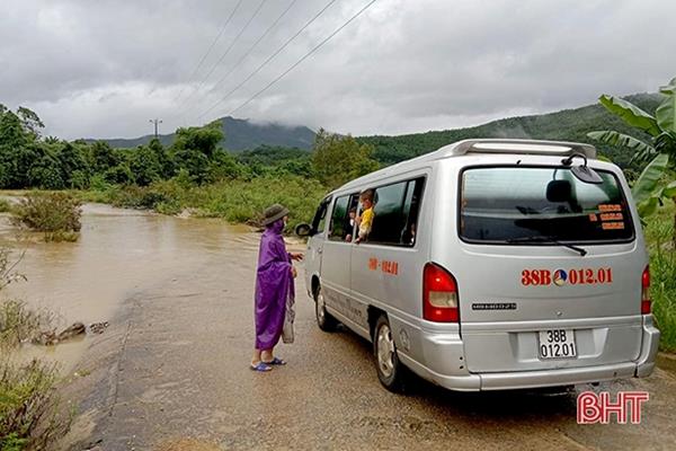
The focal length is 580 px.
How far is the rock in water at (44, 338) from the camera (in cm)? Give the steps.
Endpoints: (32, 341), (59, 339)
Actual span ≈ 38.4 cm
Apparent span = √((59 − 32)² + (341 − 339)²) = 27 px
Distance = focal length × actual span ÷ apparent span = 580 × 38.4 ÷ 27 = 824.9 cm
